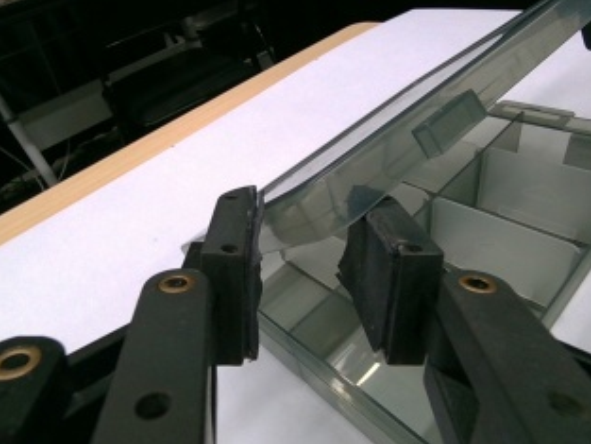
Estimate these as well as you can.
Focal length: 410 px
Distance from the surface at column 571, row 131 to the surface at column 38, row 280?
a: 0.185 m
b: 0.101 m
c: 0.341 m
c: 0.341 m
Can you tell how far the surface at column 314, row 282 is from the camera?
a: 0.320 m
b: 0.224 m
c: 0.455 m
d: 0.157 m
b: 0.224 m
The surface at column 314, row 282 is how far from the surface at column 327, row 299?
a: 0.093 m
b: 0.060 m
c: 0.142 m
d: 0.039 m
b: 0.060 m
